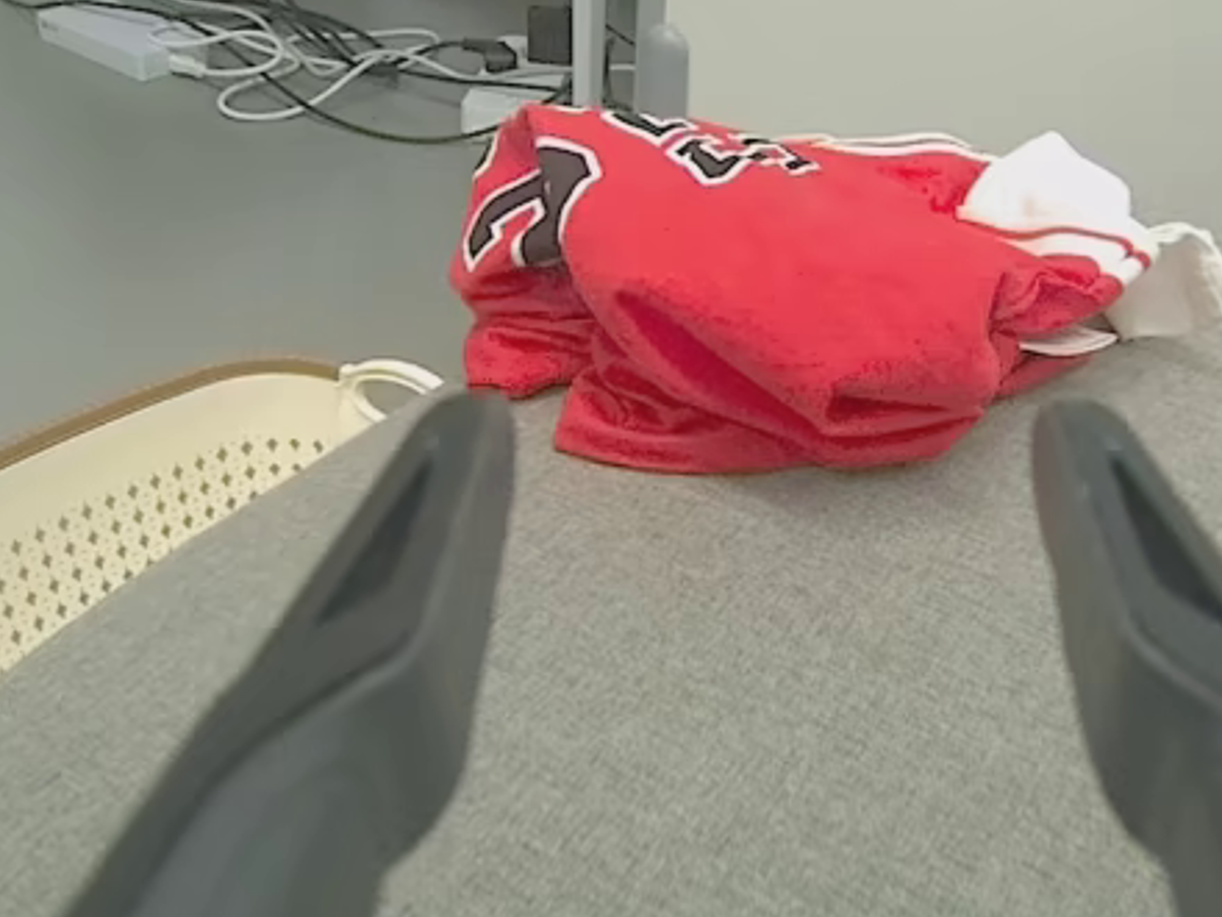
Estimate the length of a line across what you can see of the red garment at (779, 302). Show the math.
Actual span ~ 17.3 cm
Opposite edges: (453, 276), (1078, 327)
Span in pixels = sqrt((1078 - 453)**2 + (327 - 276)**2) = 627 px
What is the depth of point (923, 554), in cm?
32.3
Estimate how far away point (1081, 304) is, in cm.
36.6
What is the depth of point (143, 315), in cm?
112.8
